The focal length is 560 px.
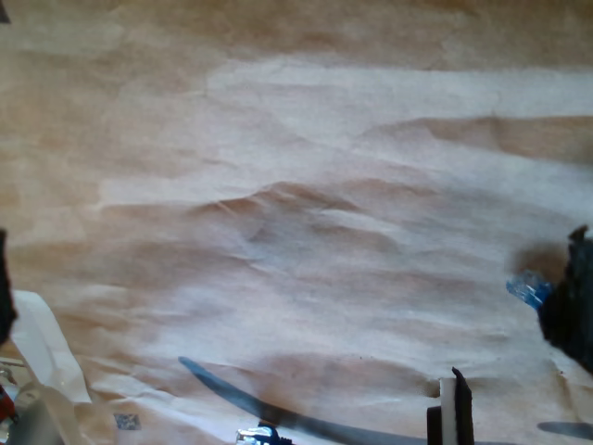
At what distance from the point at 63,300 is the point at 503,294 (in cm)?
26.9

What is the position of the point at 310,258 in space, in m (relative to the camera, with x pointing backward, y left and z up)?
(-0.305, -0.009, -0.017)

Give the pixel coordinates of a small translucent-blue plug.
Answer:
(528,290)

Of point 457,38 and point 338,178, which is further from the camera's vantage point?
point 338,178

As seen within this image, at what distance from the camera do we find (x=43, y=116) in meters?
0.301

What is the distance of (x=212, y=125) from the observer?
0.907ft

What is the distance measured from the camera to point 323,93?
253mm

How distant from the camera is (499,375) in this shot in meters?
0.315

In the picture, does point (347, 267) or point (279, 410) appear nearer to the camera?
point (347, 267)

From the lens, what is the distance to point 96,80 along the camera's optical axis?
0.281 metres

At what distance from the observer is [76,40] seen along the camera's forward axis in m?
0.273

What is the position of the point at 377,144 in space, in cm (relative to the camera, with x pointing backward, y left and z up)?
(-26.0, -3.8, 3.8)

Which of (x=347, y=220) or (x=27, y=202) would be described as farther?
(x=27, y=202)

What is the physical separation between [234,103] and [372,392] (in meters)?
0.195

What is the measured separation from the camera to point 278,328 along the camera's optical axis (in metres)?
0.331

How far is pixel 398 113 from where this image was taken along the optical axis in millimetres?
249

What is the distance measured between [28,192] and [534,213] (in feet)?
0.905

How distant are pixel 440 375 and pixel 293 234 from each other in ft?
0.398
